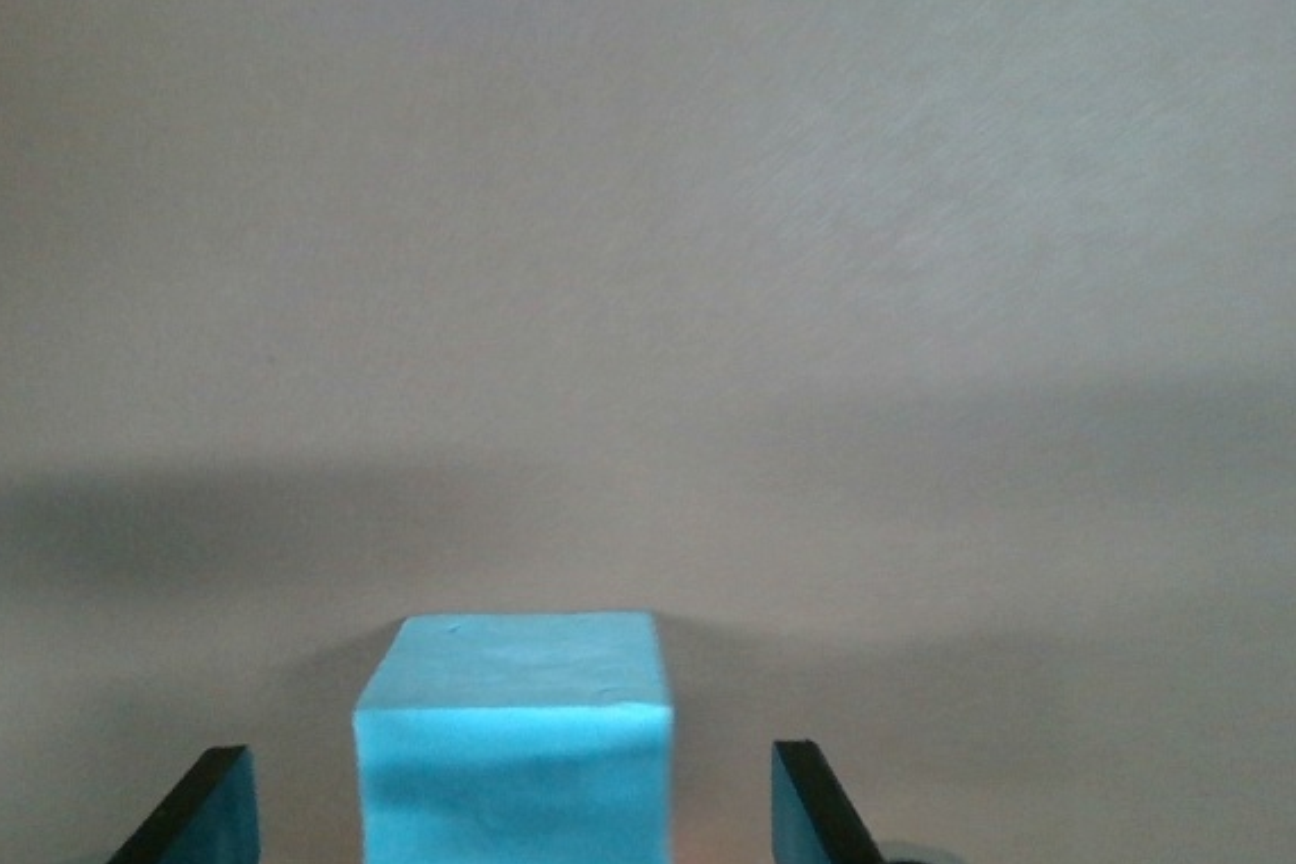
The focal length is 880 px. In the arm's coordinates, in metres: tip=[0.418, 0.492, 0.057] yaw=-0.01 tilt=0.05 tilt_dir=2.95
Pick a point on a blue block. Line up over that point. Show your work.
Blue block: pixel (507, 794)
Where the gripper would land: (516, 756)
Error right in the image ≈ -0.001 m
Error up in the image ≈ -0.007 m
Image right, in the arm's axes = (cos(yaw), sin(yaw)) = (cos(-0.01), sin(-0.01)) = (1.000, -0.010)
Image up, in the arm's axes = (-sin(yaw), cos(yaw)) = (0.010, 1.000)
Move = error right × image right + error up × image up = -0.001 × (1.000, -0.010) + (-0.007) × (0.010, 1.000) = (-0.001, -0.007) m
Target = tip + move = (0.418, 0.492) + (-0.001, -0.007) = (0.417, 0.485) m
Distance to move = √((-0.001)² + (-0.007)²) = 0.007 m
Lined up to begin with (within 0.02 m)? 0.007 < 0.02, so yes
